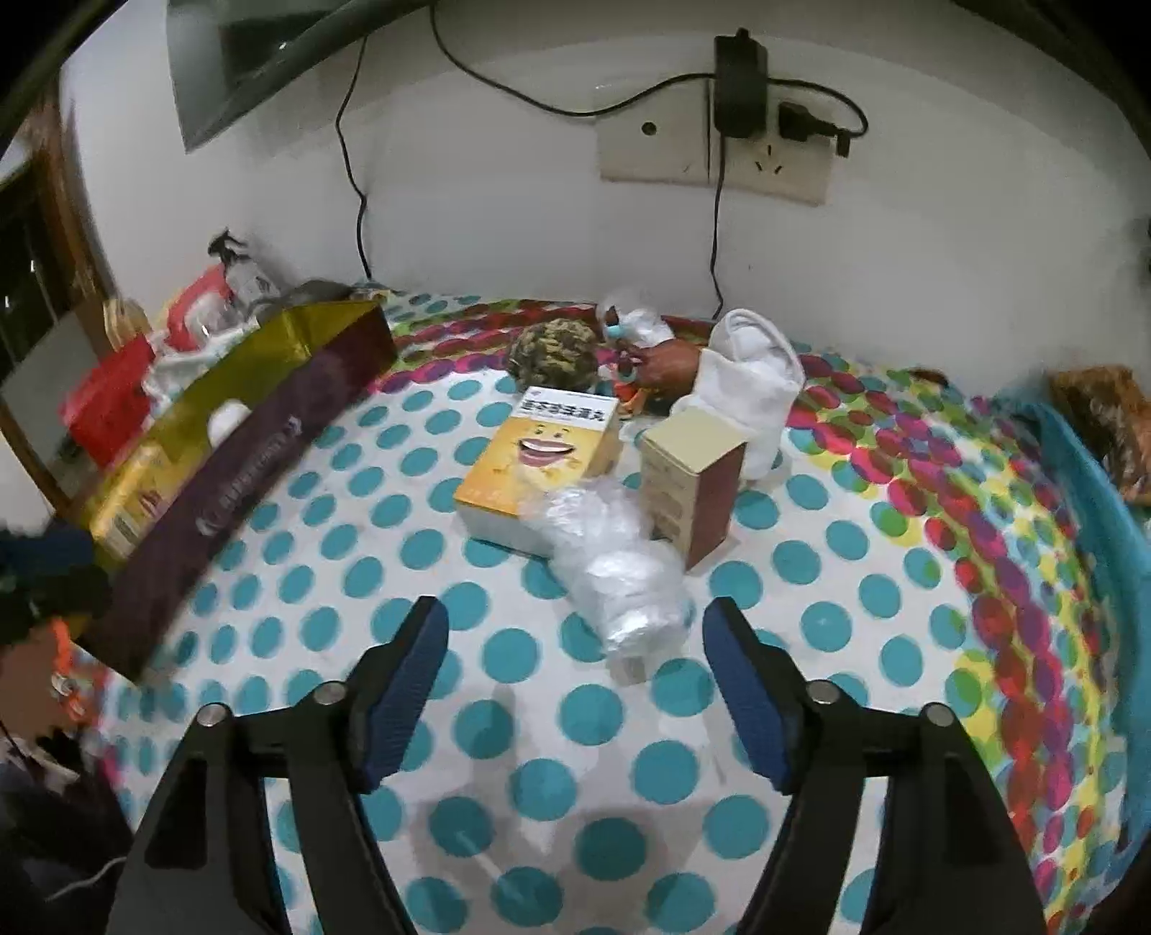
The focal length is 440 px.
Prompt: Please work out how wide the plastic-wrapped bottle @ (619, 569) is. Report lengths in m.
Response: approx. 0.036 m

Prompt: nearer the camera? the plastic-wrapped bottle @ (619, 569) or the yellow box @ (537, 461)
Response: the plastic-wrapped bottle

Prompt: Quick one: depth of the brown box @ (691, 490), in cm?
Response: approx. 14.8 cm

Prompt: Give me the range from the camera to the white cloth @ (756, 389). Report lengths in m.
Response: approx. 0.171 m

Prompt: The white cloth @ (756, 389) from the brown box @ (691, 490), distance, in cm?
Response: approx. 6.0 cm

